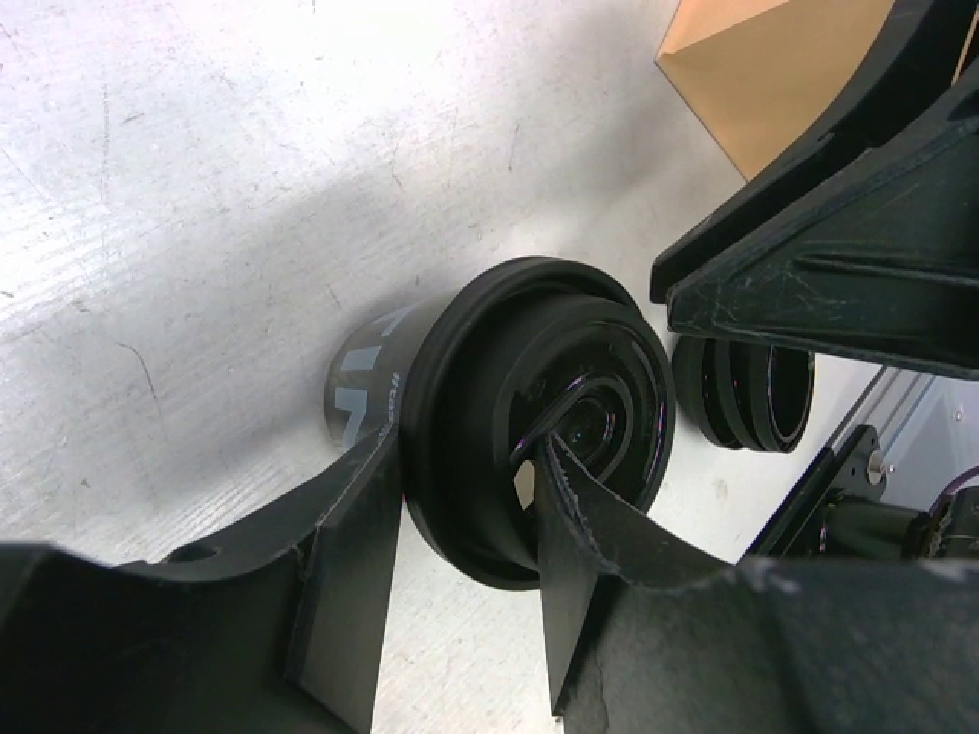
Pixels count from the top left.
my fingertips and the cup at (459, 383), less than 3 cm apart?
Yes
